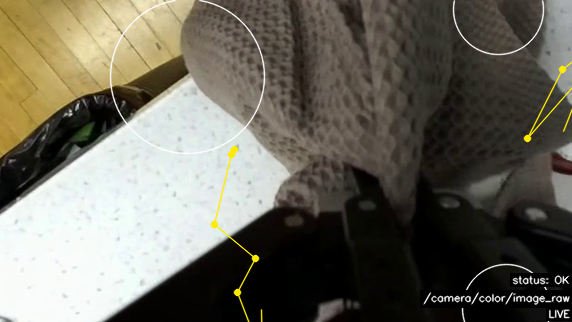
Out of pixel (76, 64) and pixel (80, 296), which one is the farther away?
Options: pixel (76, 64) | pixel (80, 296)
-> pixel (76, 64)
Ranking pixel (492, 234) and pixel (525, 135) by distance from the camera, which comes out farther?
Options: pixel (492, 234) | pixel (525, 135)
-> pixel (525, 135)
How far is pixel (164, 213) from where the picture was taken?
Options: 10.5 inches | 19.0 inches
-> 10.5 inches
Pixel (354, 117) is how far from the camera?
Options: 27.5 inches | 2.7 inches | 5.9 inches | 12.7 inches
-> 5.9 inches
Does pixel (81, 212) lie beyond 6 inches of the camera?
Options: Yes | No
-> Yes
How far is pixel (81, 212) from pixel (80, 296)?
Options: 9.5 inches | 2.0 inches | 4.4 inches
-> 2.0 inches
